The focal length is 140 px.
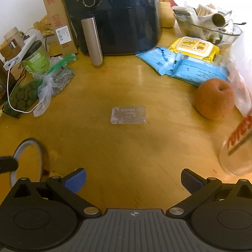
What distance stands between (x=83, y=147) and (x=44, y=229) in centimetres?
23.5

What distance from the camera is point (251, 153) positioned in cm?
12.2

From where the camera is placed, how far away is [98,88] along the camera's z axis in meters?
0.340

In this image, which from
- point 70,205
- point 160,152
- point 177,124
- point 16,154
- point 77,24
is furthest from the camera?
point 77,24

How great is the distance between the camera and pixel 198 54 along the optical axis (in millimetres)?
298

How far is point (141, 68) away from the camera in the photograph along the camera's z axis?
353 millimetres

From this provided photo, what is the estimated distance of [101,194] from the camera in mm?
218

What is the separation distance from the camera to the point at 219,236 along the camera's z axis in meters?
0.033

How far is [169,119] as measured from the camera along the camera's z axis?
265 mm

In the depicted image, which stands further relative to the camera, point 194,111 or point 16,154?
point 194,111

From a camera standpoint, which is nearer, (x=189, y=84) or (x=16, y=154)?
(x=16, y=154)

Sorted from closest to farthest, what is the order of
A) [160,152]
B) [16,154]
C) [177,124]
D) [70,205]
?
[70,205]
[16,154]
[160,152]
[177,124]

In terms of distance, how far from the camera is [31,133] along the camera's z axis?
1.028ft

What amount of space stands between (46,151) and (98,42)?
0.272m

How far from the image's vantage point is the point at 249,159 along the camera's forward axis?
0.425ft

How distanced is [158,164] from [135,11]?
34.3cm

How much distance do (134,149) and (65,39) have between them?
413 millimetres

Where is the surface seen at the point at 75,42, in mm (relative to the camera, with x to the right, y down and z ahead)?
(-174, -288, 420)

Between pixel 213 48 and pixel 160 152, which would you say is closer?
pixel 160 152

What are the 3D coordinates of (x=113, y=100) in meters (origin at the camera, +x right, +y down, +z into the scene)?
(-0.027, -0.056, 0.312)

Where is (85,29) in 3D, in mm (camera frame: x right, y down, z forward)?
(-94, -218, 268)

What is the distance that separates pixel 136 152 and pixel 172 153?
0.062m
